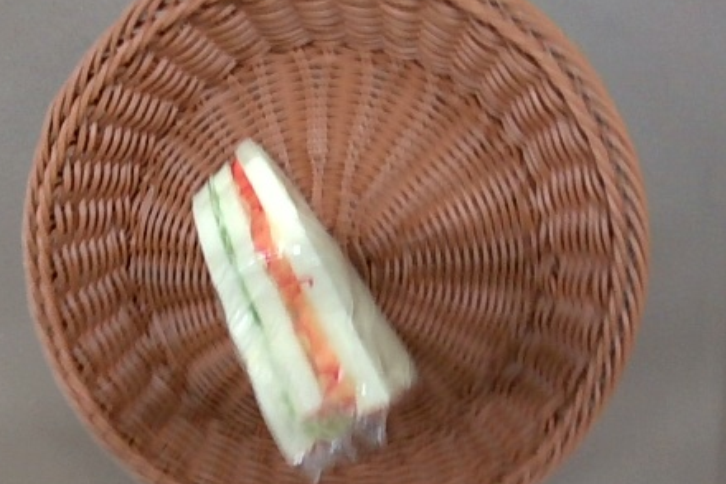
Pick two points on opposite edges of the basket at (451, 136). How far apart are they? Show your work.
Real size ≈ 28.6 cm
Opposite edges: (25, 243), (645, 243)
Size in the image = 645 - 25 = 620 px
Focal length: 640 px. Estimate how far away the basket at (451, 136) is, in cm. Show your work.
Depth = focal length × real size / size in the image = 640 × 28.6 / 620 = 29.5 cm
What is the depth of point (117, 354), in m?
0.34
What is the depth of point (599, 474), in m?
0.38
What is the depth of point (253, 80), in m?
0.32
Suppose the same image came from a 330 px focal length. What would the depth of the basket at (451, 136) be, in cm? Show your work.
Depth = focal length × real size / size in the image = 330 × 28.6 / 620 = 15.2 cm
